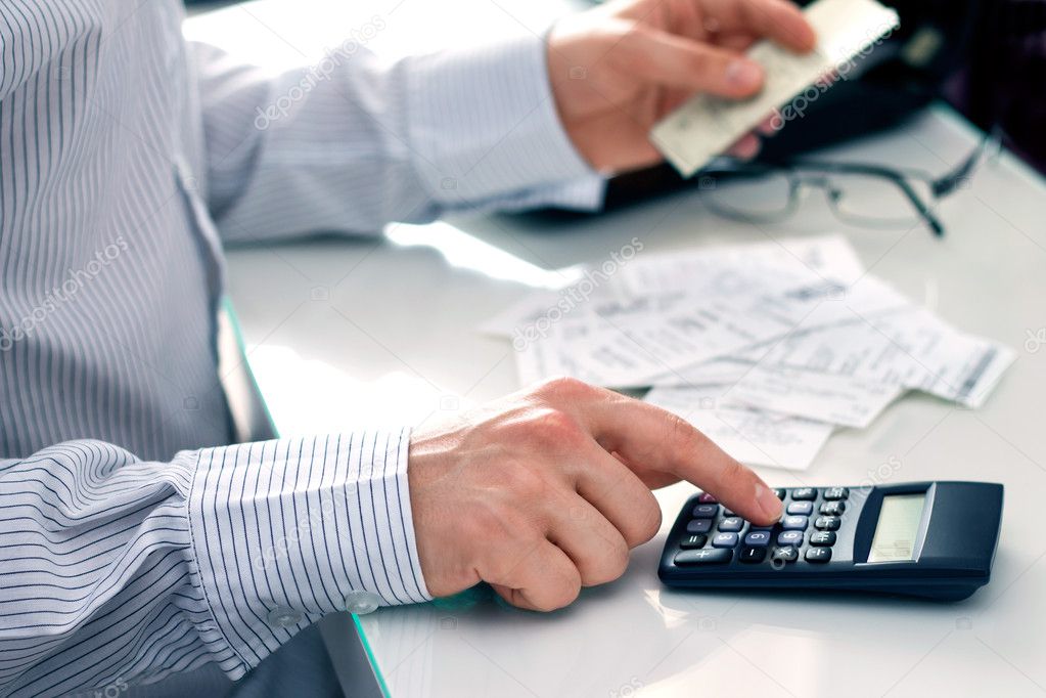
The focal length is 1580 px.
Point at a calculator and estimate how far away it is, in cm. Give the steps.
Pixel: (844, 541)
Edges: (665, 551), (997, 531)
Size in pixels = √((997 - 665)² + (551 - 531)²) = 333 px
Real size ≈ 11.8 cm
Depth = focal length × real size / size in pixels = 1580 × 11.8 / 333 = 56.0 cm
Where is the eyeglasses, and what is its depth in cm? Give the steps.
Pixel: (838, 189)
Edges: (702, 191), (968, 181)
Size in pixels = √((968 - 702)² + (191 - 181)²) = 266 px
Real size ≈ 14.2 cm
Depth = focal length × real size / size in pixels = 1580 × 14.2 / 266 = 84.3 cm
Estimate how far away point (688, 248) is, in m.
0.806
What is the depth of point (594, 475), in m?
0.575
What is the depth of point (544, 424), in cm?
58.3
